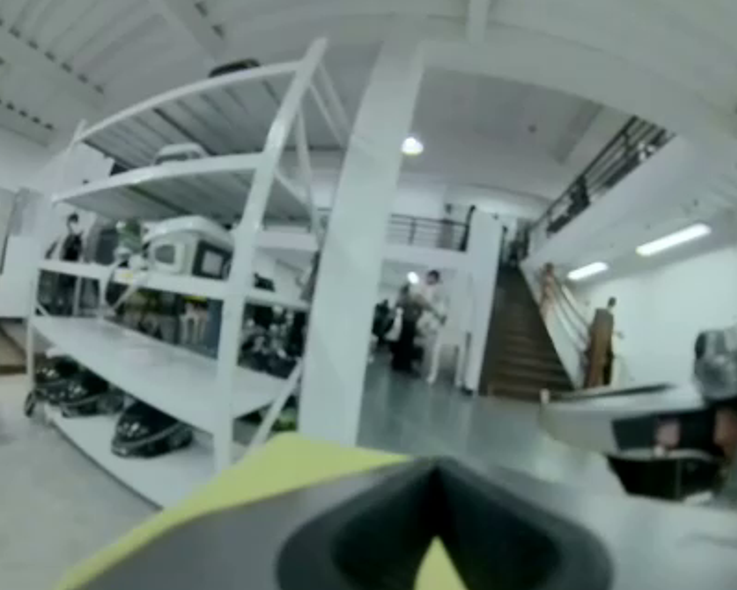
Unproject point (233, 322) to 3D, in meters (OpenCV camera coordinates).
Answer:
(-0.410, 0.078, 0.832)

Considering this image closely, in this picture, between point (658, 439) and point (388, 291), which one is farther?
point (388, 291)

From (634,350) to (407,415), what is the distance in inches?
150.14

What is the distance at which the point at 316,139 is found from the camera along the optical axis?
141.9 cm

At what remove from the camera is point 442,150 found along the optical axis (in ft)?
21.647

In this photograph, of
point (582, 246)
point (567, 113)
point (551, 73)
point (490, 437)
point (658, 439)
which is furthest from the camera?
point (567, 113)

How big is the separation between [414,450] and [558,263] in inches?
187.18

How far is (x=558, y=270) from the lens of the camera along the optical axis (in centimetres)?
473.9

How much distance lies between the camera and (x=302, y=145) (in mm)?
1006

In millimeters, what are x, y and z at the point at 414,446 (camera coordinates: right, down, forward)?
(250, 911, 1509)

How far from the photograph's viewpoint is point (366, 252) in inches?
50.03

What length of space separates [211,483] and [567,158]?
8212mm

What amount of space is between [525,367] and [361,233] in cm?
301.0

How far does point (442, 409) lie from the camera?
228.1 cm

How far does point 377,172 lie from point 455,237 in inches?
245.20

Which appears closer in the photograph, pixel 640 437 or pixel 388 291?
pixel 640 437

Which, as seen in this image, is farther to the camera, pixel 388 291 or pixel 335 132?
pixel 388 291

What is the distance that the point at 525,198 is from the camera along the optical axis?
6436mm

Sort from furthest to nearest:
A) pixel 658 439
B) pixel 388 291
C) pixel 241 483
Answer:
pixel 388 291 > pixel 241 483 > pixel 658 439

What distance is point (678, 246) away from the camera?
2.329 metres

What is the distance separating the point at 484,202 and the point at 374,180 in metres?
6.534

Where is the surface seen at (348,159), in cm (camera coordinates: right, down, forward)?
(-11.2, -64.3, 129.7)

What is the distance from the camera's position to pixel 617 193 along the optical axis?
2.422 m
